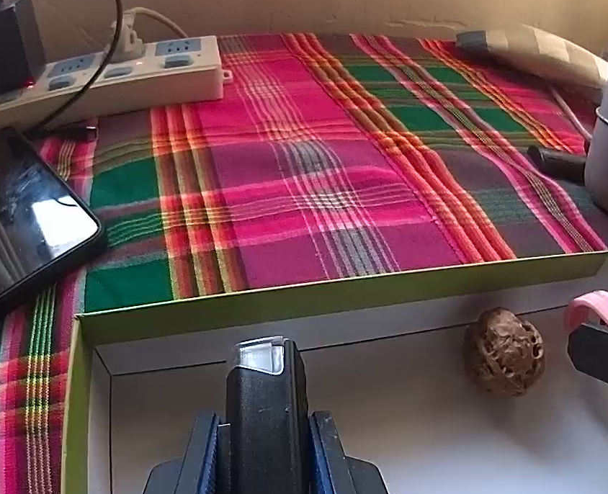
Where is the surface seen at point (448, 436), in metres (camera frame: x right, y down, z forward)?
(0.050, 0.061, 0.133)

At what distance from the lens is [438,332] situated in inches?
6.36

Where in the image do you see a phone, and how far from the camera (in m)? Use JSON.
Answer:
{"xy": [11, 219], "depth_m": 0.183}

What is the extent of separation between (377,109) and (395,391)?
212mm

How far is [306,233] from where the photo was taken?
19.5 centimetres

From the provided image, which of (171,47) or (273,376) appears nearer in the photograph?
(273,376)

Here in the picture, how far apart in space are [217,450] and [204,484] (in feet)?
0.057

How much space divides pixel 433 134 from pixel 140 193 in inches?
7.33

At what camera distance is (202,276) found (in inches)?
6.89

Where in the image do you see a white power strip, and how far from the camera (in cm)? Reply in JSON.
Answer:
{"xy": [140, 92], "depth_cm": 27.0}

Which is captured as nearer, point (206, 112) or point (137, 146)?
point (137, 146)

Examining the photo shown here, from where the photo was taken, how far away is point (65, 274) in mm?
171

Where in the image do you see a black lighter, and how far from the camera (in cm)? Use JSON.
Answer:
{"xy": [267, 464], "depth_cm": 9.3}

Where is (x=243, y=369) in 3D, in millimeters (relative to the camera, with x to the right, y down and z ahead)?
(-15, 31, 109)

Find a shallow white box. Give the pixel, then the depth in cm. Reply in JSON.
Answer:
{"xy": [364, 304], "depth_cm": 14.2}

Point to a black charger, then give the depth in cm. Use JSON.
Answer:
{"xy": [8, 43], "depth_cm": 23.3}

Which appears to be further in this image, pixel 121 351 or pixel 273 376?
pixel 121 351

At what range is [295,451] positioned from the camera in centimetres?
9.4

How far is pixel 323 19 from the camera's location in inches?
17.10

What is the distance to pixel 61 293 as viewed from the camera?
165 mm

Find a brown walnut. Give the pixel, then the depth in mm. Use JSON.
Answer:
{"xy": [506, 352], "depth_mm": 131}

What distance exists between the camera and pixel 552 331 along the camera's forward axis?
0.549 feet

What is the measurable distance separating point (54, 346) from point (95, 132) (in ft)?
0.528
